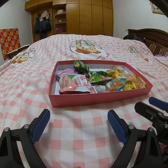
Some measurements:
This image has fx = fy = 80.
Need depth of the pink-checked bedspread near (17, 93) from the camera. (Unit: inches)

6.4

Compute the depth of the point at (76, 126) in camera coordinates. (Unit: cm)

11.5

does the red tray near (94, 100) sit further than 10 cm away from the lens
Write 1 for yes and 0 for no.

1

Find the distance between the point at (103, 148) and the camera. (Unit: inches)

3.4

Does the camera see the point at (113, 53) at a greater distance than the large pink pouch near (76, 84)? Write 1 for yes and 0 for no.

1

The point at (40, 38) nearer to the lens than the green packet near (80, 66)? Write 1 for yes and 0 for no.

0

